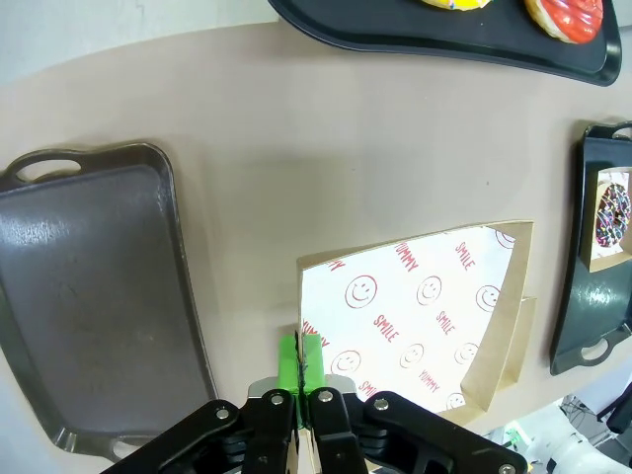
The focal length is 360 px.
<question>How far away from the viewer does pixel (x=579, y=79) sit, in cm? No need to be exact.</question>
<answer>35 cm</answer>
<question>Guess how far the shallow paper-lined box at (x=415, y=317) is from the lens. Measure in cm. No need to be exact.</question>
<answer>18 cm</answer>
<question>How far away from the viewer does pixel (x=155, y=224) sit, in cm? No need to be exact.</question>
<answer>33 cm</answer>
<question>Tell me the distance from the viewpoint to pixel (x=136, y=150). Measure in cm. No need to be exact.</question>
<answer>29 cm</answer>
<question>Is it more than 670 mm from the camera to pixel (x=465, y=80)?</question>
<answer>no</answer>
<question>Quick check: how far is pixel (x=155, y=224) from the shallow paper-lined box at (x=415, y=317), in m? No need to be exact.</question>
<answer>0.26 m</answer>
